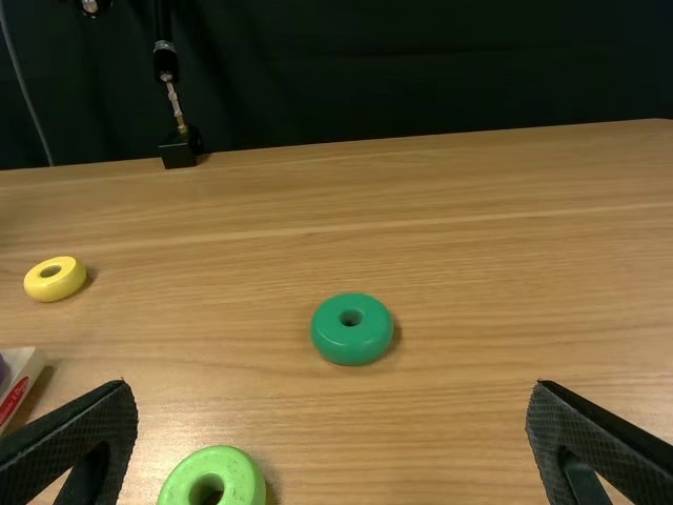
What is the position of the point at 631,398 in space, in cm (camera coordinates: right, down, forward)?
(17.9, 8.6, 24.0)

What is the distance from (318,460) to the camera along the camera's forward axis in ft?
0.74

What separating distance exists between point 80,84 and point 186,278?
51.0cm

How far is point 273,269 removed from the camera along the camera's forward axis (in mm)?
371

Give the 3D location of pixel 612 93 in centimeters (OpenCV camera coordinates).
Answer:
(44.5, -25.4, 63.6)

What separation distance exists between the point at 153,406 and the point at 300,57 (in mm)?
568

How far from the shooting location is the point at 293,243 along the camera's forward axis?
0.40 meters

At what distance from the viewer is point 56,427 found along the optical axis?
70 millimetres

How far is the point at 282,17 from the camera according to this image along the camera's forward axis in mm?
617

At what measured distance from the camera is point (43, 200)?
53.8 cm

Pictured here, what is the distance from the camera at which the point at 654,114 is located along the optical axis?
647 mm

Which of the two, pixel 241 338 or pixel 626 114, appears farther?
pixel 626 114

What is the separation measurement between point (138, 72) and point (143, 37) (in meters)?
0.06

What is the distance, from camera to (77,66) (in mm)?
653

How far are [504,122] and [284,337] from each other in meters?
0.57

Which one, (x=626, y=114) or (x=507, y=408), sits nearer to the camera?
(x=507, y=408)

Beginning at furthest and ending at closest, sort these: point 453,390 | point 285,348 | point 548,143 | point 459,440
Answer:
1. point 548,143
2. point 285,348
3. point 453,390
4. point 459,440

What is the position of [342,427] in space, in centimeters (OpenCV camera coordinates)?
(0.7, 10.3, 24.2)

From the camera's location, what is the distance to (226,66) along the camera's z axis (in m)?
0.66

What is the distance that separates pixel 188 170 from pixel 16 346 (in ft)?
1.04

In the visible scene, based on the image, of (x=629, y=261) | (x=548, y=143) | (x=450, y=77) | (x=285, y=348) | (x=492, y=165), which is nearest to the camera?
(x=285, y=348)

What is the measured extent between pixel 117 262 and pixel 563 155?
0.53 m

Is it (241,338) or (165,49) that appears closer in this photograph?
(241,338)
